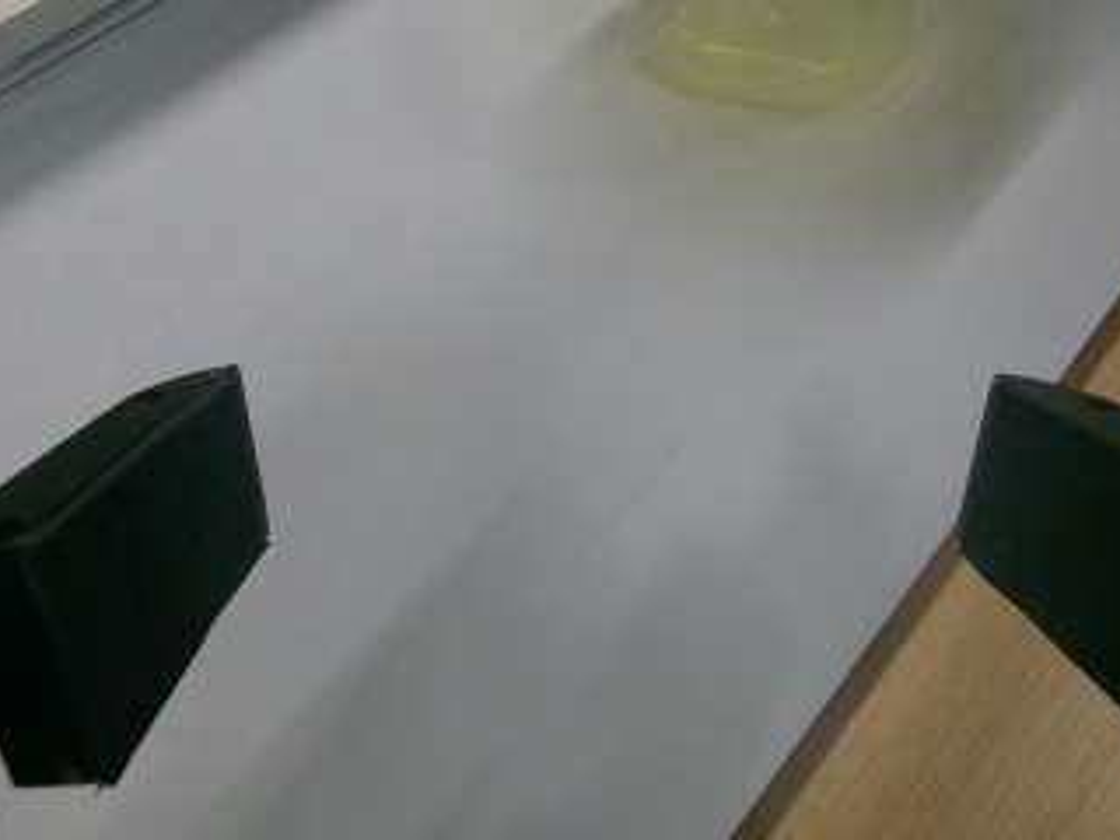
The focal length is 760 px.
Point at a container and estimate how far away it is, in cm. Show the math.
Pixel: (796, 54)
Endpoints: (638, 57), (911, 57)
Size in the image = 911 − 638 = 273 px
Real size ≈ 6.9 cm
Depth = focal length × real size / size in the image = 760 × 6.9 / 273 = 19.2 cm
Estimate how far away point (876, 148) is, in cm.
17.5
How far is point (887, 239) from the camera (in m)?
0.16
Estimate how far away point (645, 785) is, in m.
0.11
